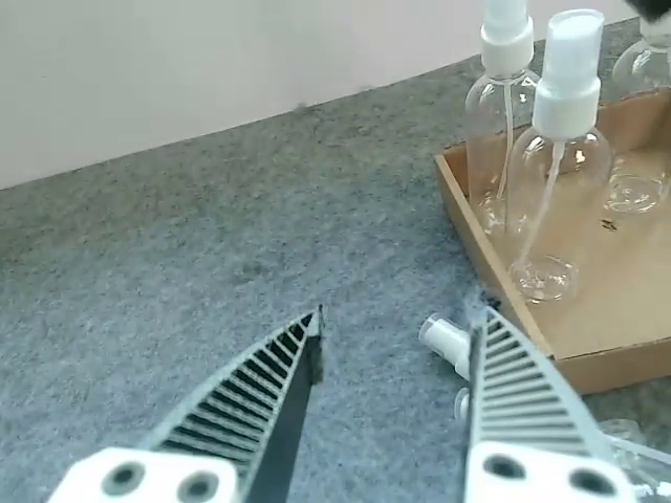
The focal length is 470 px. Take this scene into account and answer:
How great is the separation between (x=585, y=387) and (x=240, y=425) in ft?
0.577

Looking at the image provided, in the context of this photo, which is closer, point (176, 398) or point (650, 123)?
point (176, 398)

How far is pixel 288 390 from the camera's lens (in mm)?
100

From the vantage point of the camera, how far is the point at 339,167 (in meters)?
0.379

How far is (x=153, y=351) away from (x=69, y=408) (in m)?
0.056

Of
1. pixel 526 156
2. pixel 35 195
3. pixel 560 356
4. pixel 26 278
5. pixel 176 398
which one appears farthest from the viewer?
pixel 35 195

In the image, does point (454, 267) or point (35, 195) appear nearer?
point (454, 267)

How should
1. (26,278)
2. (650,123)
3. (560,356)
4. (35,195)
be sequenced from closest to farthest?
(560,356), (650,123), (26,278), (35,195)

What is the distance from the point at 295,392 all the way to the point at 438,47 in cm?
40.4

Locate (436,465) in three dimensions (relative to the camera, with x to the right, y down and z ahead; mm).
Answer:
(45, 96, 211)

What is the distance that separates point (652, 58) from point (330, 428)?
9.06 inches

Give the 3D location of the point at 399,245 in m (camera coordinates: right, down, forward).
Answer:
(0.042, -0.003, 0.305)

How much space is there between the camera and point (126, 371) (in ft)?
0.953

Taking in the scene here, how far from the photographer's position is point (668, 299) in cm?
23.5

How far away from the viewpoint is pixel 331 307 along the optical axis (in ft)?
0.932

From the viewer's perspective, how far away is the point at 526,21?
0.661 feet

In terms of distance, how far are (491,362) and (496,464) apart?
0.107 ft

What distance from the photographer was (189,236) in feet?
1.199

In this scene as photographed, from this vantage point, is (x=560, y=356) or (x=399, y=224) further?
(x=399, y=224)

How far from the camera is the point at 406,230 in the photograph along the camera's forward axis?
0.314m

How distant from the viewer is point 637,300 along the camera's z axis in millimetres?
239

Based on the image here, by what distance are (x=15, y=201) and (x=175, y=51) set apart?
0.224 meters

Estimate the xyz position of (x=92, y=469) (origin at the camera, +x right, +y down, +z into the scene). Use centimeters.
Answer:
(-3.6, 3.3, 7.1)
